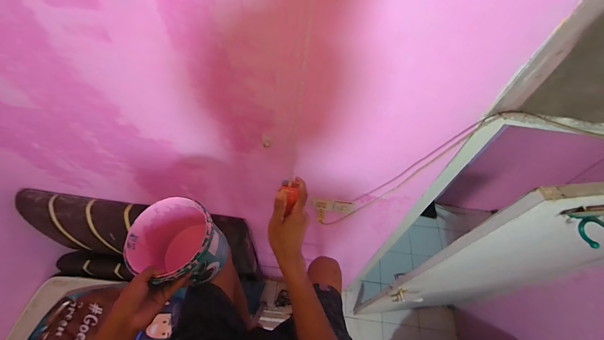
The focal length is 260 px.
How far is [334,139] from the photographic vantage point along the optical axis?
838 millimetres

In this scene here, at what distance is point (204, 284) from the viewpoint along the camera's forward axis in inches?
24.58

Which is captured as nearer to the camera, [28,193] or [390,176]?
[390,176]

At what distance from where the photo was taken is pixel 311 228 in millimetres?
1464

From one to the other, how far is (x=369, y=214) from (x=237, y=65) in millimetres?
790

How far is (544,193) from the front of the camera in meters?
0.538

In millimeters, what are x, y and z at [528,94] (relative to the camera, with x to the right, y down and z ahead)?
(481, -160, 562)

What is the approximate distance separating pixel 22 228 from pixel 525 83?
235.7cm

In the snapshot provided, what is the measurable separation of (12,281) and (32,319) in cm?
26.0

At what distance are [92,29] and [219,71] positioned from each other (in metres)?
0.279

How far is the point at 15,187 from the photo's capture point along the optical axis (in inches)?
55.22

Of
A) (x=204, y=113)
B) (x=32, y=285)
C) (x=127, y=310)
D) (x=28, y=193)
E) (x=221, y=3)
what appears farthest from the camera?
(x=32, y=285)

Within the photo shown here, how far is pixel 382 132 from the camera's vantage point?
784 millimetres

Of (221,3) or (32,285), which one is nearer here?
(221,3)

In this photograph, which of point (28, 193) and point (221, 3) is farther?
point (28, 193)

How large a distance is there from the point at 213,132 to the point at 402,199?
684mm

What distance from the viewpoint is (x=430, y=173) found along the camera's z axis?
826mm

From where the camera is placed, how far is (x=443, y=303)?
2.134m

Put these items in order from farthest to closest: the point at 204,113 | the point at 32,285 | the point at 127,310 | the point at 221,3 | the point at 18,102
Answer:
the point at 32,285
the point at 18,102
the point at 204,113
the point at 221,3
the point at 127,310

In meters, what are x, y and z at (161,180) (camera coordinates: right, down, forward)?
(-0.631, 0.046, 1.189)

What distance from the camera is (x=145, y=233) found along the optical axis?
0.569 m

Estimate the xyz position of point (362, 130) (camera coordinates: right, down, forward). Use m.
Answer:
(0.181, -0.121, 0.799)

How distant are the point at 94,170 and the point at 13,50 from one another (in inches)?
25.21
